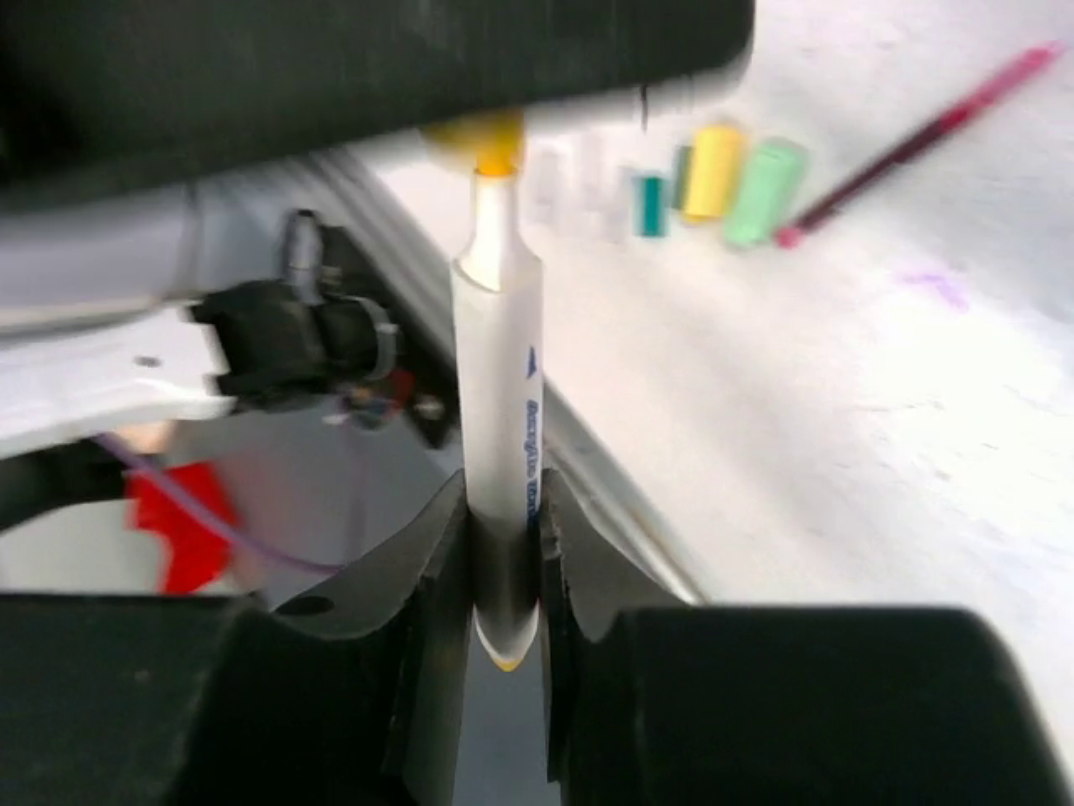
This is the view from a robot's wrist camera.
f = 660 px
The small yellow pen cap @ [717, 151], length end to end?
0.042 m
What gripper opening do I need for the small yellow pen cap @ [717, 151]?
0.023 m
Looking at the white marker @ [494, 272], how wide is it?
0.013 m
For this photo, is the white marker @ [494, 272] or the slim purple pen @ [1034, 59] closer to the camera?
the white marker
